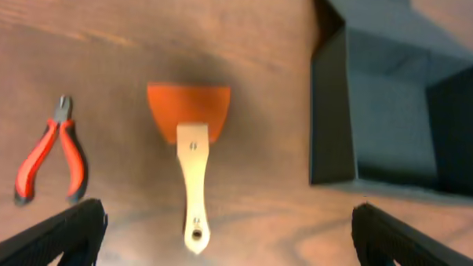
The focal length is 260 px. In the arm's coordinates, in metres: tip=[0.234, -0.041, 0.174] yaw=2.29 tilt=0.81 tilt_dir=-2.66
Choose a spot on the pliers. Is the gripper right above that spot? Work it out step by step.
Pliers: at (60, 125)
Where the gripper would land: (188, 213)
Offset right in the picture ≈ -0.134 m
Offset up in the picture ≈ 0.084 m
Picture right, in the arm's axes = (cos(yaw), sin(yaw)) = (cos(2.29), sin(2.29)) = (-0.659, 0.752)
Picture up, in the arm's axes = (-sin(yaw), cos(yaw)) = (-0.752, -0.659)
Move = offset right * picture right + offset up * picture up = -0.134 * (-0.659, 0.752) + 0.084 * (-0.752, -0.659) = (0.025, -0.156) m
New position = tip + move = (0.234, -0.041) + (0.025, -0.156) = (0.259, -0.197) m
Distance to move = sqrt(0.025^2 + (-0.156)^2) = 0.158 m
Lined up (within 0.02 m)? 0.158 >= 0.02, so no
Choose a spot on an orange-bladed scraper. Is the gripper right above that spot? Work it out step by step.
Orange-bladed scraper: at (189, 107)
Where the gripper would land: (188, 213)
Offset right in the picture ≈ -0.005 m
Offset up in the picture ≈ 0.114 m
Picture right, in the arm's axes = (cos(yaw), sin(yaw)) = (cos(2.29), sin(2.29)) = (-0.659, 0.752)
Picture up, in the arm's axes = (-sin(yaw), cos(yaw)) = (-0.752, -0.659)
Move = offset right * picture right + offset up * picture up = -0.005 * (-0.659, 0.752) + 0.114 * (-0.752, -0.659) = (-0.082, -0.079) m
New position = tip + move = (0.234, -0.041) + (-0.082, -0.079) = (0.152, -0.120) m
Distance to move = sqrt((-0.082)^2 + (-0.079)^2) = 0.114 m
Lined up (within 0.02 m)? 0.114 >= 0.02, so no
